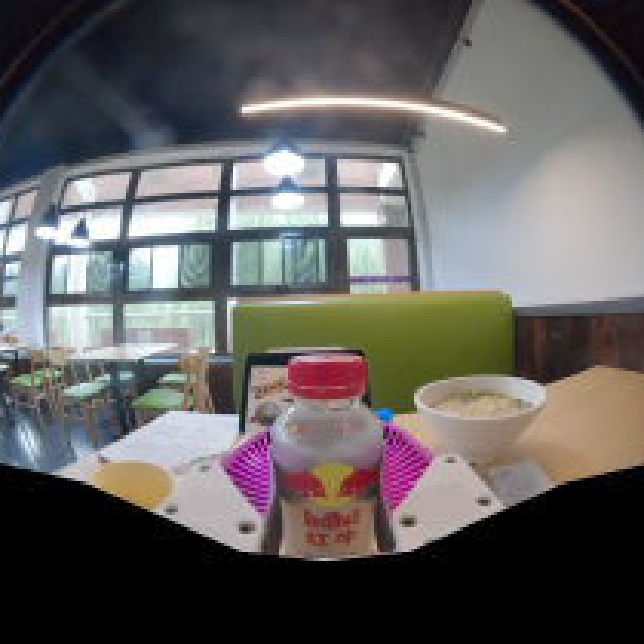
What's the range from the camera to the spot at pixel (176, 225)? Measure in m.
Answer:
Relative to the camera, the spot at pixel (176, 225) sits at a depth of 2.72 m.
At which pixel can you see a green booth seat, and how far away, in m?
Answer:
(412, 338), 1.05 m
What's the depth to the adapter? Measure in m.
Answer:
I don't see an adapter.
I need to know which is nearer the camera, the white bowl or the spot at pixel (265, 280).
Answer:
In the comparison between the white bowl and the spot at pixel (265, 280), the closer to the camera is the white bowl.
